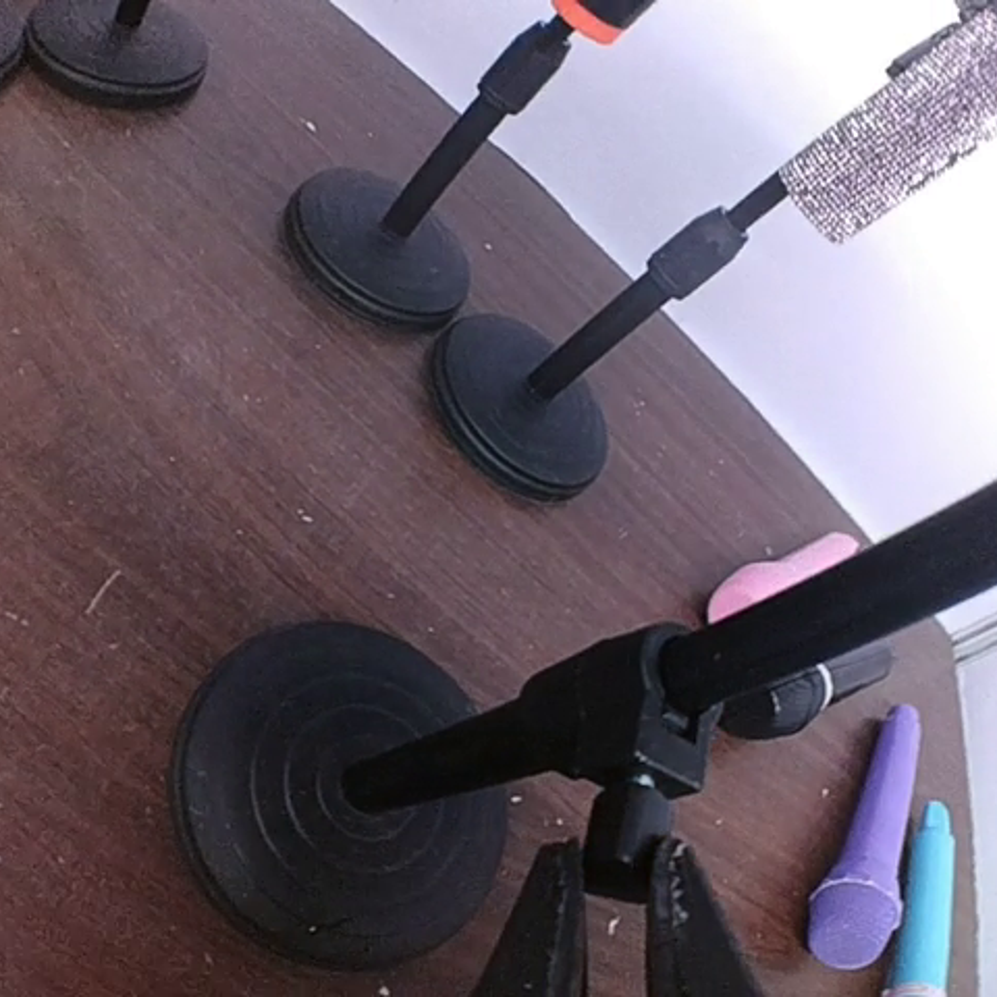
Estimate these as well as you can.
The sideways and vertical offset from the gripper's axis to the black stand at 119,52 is 25.0 centimeters left and 19.2 centimeters up.
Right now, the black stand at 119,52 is 40.5 centimeters from the gripper tips.
